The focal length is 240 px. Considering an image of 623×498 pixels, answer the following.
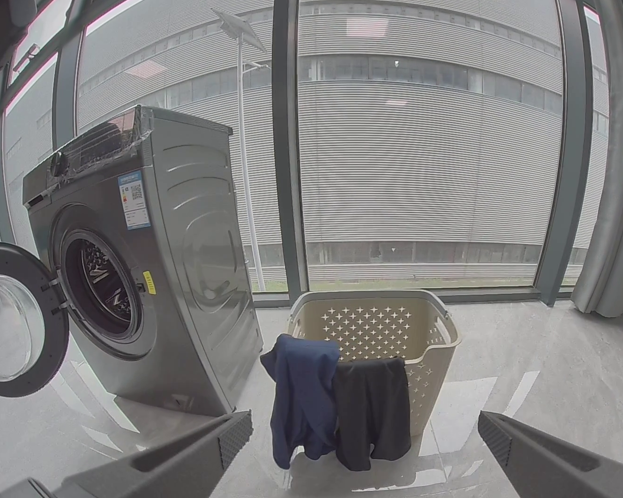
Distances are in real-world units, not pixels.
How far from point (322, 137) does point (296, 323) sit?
869 mm

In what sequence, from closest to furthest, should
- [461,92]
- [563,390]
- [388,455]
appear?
1. [388,455]
2. [563,390]
3. [461,92]

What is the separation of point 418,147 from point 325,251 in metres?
0.691

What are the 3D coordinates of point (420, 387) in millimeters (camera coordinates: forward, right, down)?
(430, 228, 294)

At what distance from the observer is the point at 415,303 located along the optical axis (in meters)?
0.621

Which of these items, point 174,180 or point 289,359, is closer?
point 289,359

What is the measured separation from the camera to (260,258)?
1.312 m

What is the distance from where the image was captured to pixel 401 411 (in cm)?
39.6

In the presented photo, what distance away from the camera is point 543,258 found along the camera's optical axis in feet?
3.480

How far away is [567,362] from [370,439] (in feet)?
3.128

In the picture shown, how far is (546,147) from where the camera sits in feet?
2.997

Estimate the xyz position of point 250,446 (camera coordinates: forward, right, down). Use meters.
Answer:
(0.549, -0.198, 0.540)

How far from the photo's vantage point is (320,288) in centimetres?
132.8

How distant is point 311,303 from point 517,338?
96.3cm

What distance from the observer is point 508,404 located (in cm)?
51.0

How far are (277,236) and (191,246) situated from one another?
68.9 cm

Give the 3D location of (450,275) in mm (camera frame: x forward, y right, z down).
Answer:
(1214, 773, 129)

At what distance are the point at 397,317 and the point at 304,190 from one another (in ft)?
2.544

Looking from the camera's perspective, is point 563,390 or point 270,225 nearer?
point 563,390

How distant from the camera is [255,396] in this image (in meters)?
0.733

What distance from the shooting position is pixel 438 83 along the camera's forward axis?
0.944 meters

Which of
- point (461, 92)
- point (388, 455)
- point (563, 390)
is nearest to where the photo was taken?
point (388, 455)

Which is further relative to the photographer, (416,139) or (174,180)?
(416,139)
